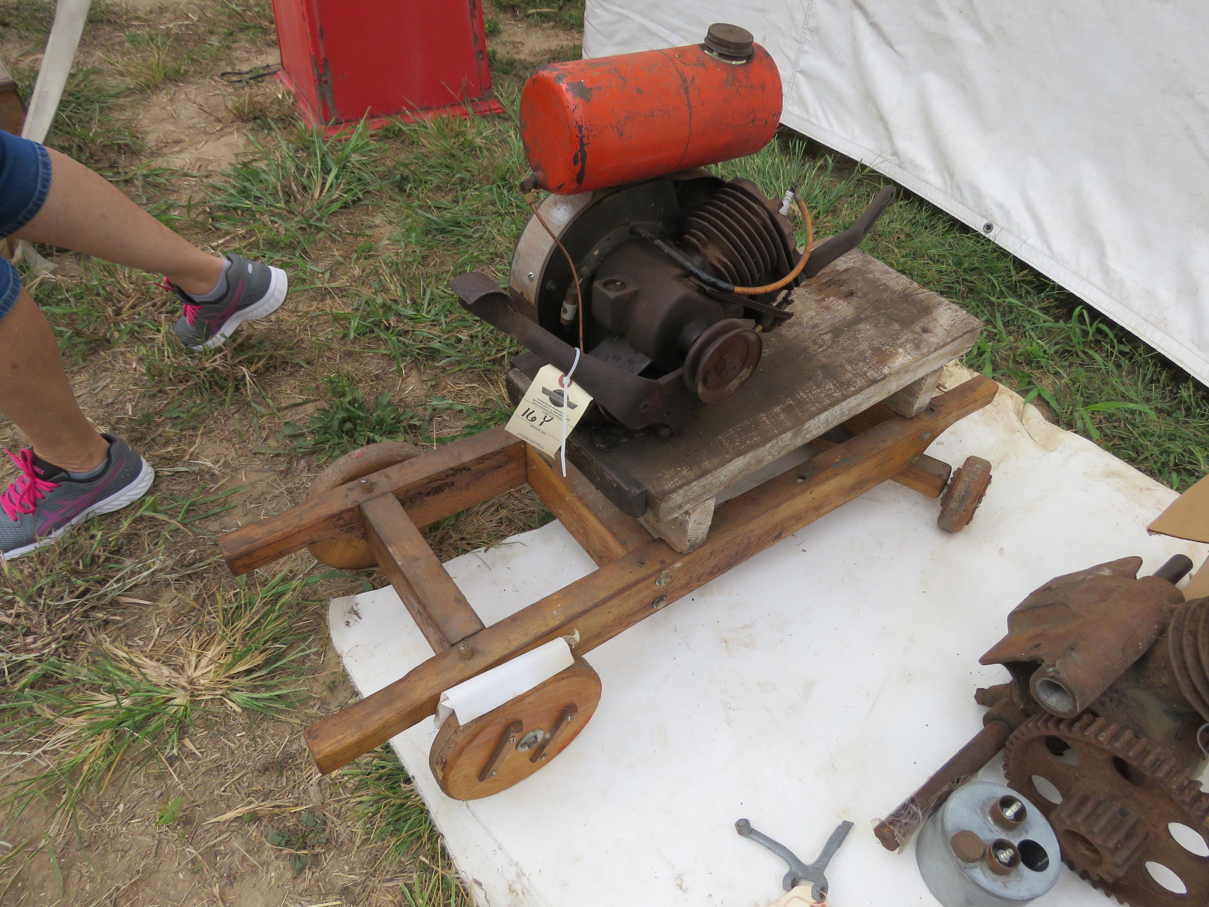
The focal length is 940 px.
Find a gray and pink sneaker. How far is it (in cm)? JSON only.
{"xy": [230, 304], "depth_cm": 147.3}
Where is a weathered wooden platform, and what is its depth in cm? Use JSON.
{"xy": [785, 394], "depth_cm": 109.7}
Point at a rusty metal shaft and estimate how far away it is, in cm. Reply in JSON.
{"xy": [942, 785], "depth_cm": 101.2}
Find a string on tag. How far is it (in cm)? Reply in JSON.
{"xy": [566, 408], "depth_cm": 94.9}
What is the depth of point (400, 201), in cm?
190.8
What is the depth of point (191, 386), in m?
1.500
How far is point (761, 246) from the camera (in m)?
1.004
